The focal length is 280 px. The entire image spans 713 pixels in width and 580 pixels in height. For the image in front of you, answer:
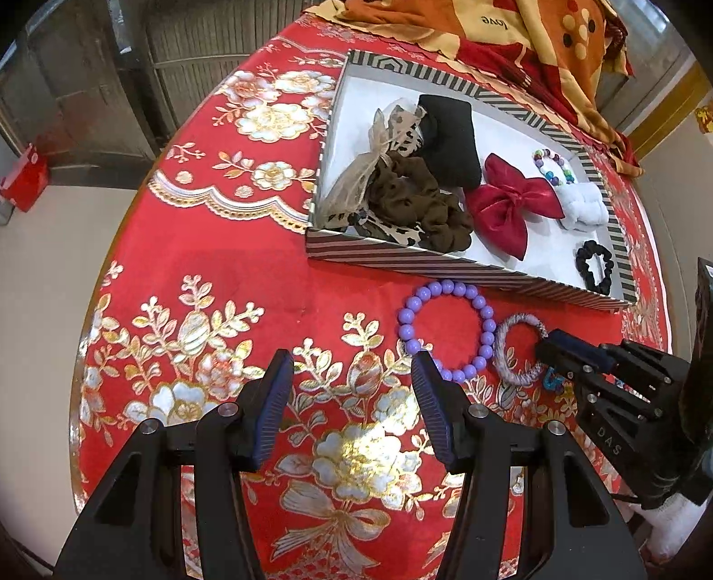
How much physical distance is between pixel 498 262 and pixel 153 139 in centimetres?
132.6

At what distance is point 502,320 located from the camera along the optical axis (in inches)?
7.12

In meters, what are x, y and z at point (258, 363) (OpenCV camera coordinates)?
(-0.055, 0.041, 0.146)

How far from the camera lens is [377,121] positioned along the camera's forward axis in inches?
6.86

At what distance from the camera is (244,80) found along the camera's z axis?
20.1cm

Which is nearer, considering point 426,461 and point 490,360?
point 426,461

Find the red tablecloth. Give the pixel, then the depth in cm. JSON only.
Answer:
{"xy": [219, 267], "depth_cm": 15.7}

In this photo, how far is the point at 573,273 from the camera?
0.211 m

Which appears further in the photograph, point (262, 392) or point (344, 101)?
point (344, 101)

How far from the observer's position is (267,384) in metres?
0.092

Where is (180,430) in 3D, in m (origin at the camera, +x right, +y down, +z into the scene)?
(-0.057, 0.046, 0.069)

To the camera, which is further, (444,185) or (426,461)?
(444,185)

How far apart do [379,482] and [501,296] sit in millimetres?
152

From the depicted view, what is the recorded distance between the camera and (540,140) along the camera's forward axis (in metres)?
0.267

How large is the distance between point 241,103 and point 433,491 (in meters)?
0.339

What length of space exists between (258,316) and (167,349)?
0.063m

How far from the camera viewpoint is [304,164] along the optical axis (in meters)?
0.191

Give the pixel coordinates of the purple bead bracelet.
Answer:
(447, 330)

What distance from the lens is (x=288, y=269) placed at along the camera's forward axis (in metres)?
0.165
